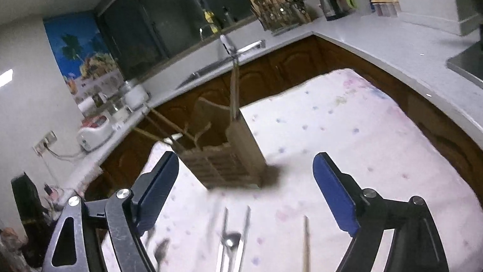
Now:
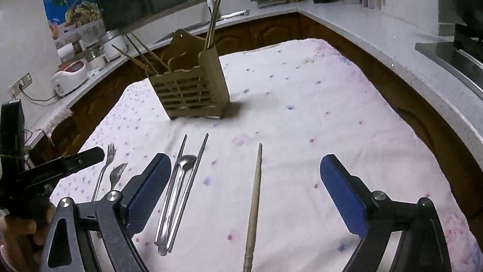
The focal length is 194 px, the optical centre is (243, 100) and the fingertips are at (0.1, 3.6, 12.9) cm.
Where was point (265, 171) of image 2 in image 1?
[313, 246]
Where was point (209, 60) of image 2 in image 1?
[238, 133]
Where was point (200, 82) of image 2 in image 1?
[233, 158]
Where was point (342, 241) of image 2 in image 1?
out of view
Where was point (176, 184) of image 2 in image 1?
[226, 263]
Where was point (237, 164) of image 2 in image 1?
[283, 241]
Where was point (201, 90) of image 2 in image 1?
[235, 166]
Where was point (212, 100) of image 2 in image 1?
[248, 171]
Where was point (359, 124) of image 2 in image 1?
[403, 178]
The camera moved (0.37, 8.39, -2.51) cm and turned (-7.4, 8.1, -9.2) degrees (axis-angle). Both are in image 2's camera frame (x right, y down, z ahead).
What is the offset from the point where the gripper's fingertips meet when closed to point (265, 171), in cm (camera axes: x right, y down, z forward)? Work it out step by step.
In image 1: (313, 246)
Lens distortion: too large to triangulate
Depth by eye ≈ 25.4 cm
Right of the camera ≈ 3.1 cm
Down from the camera ≈ 9.8 cm
Offset = (right, down, depth) − fingertips = (3.1, 9.8, 25.4) − (0.1, 3.6, 12.9) = (3.0, 6.2, 12.5) cm
If I closed now, would that point be between the fingertips? no
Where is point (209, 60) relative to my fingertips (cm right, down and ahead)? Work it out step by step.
In image 1: (238, 133)
Lens distortion: small
Corrected for the turn = (238, 133) rotated by (7.4, -8.1, 9.2) degrees = (207, 105)
Parallax in y = 105 − 60 = 45 px
Pixels from centre = 105 − 100 = 5 px
Depth = (focal length × move down − pixels from centre × move ahead) / parallax = (194 × 8.39 − 5 × (-2.51)) / 45 = (1627.66 − (-12.55)) / 45 = 1640.21 / 45 = 36.4 cm
Right of the camera = (x − centre x) × depth / focal length = (209 − 243) × 36.4 / 194 = -6.4 cm
Down from the camera = (y − centre y) × depth / focal length = (60 − 100) × 36.4 / 194 = -7.5 cm
Offset = (right, down, depth) − fingertips = (-6.4, -7.5, 36.4) − (0.1, 3.6, 12.9) = (-6.5, -11.1, 23.5) cm
If I closed now, would that point be between the fingertips? no
